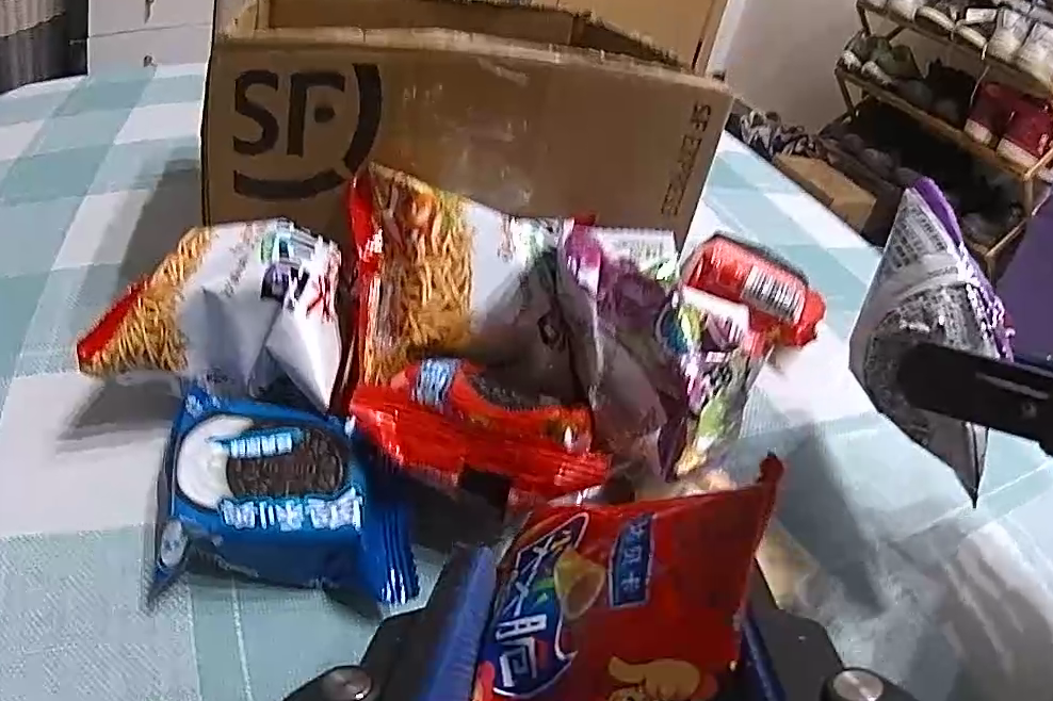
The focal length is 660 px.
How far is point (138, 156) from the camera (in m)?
0.38
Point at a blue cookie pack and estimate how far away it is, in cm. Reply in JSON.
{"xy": [270, 494], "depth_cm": 18.7}
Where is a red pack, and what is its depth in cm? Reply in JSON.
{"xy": [726, 269], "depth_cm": 37.3}
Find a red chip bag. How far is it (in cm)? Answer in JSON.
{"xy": [613, 624], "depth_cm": 11.1}
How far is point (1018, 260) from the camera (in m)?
1.57
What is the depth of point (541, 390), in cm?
25.9
